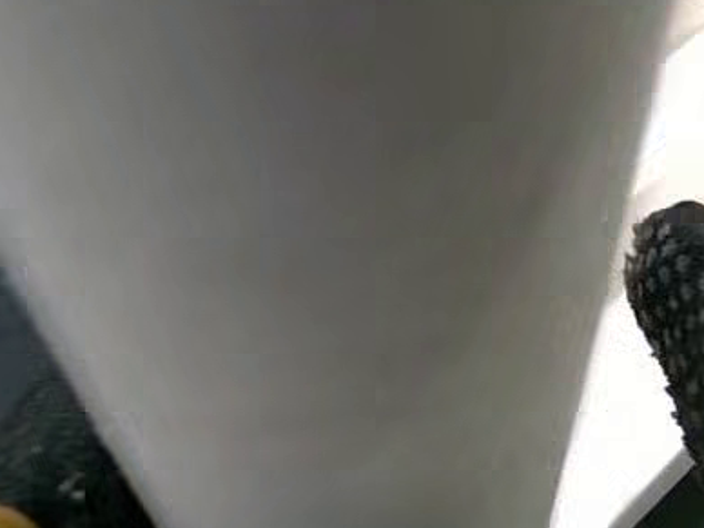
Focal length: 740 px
The distance between the lens and the spot at (657, 262) is 89 millimeters.
In camera coordinates, the spot at (120, 220) has a depth of 53 millimeters.
The 3D distance between the spot at (369, 274) and the spot at (77, 198) comes to 22 millimeters.
Along the camera's viewing axis, the spot at (77, 198) is 54 millimeters out.
